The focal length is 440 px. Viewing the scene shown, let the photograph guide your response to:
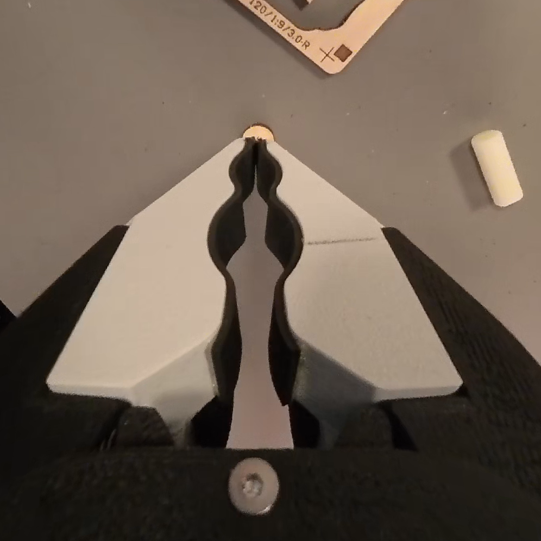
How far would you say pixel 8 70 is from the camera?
0.455 feet

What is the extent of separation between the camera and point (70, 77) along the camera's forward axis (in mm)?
139

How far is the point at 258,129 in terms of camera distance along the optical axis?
0.481 feet

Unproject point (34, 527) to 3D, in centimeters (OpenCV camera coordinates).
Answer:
(-2.6, 2.6, 5.3)

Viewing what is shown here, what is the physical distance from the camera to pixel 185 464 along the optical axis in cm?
5.8

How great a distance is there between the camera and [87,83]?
141 millimetres

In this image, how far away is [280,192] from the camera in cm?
10.5

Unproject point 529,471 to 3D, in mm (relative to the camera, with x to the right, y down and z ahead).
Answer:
(32, 23, 62)

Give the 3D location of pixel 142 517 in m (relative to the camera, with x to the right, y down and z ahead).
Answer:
(-0.014, 0.025, 0.054)

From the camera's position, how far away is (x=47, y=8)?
0.408 feet

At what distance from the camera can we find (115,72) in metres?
0.137

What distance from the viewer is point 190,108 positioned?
0.145 m
